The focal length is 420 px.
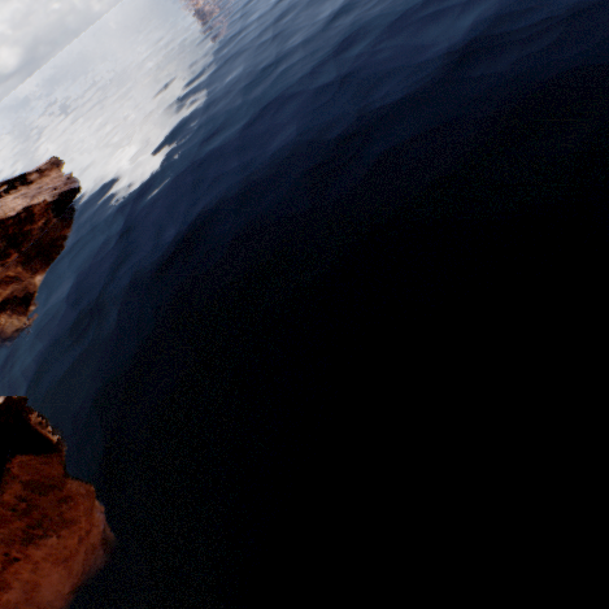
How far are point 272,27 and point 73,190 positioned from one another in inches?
1143

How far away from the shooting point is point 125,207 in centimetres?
3390

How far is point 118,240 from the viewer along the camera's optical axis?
30.4 meters

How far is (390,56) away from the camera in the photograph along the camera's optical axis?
26.8 meters

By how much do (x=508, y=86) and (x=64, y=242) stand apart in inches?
1420

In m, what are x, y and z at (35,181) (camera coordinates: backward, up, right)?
(-51.35, 16.52, -35.89)

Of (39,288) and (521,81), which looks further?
(39,288)

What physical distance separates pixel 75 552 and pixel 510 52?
29.4m

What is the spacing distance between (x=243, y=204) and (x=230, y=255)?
13.9 ft

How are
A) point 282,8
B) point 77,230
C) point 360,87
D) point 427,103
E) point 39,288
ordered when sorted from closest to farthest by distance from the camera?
point 427,103 → point 360,87 → point 39,288 → point 77,230 → point 282,8

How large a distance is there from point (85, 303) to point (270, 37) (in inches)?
1381

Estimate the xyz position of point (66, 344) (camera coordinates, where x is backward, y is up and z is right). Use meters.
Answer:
(-24.94, -2.43, -14.79)

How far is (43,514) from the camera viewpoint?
57.6ft

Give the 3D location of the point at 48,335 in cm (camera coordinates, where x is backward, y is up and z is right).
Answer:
(-2678, -202, -1719)

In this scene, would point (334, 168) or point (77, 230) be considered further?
point (77, 230)

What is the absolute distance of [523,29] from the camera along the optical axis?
21.5 meters

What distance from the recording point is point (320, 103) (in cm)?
2774

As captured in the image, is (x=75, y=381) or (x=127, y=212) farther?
(x=127, y=212)

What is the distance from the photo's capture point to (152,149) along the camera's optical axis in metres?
39.5

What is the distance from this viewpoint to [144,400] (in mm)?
18672

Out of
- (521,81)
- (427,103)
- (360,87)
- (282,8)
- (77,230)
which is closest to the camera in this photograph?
(521,81)

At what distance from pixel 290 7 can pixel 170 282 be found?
41.4m

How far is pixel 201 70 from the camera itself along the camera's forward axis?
48.9 meters
